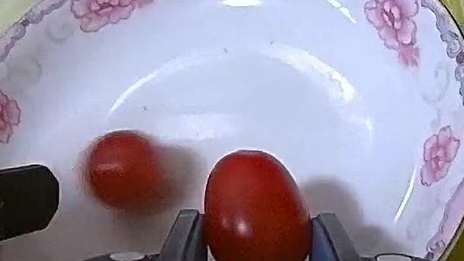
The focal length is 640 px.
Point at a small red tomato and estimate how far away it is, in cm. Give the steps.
Position in the image: (125, 170)
Edges: (84, 183), (168, 163)
Apparent size = √((168 − 84)² + (183 − 163)²) = 86 px
Actual size ≈ 2.9 cm
Distance = focal length × actual size / apparent size = 640 × 2.9 / 86 = 21.6 cm
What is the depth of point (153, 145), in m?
0.225
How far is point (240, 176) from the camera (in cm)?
14.6
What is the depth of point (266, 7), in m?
0.250
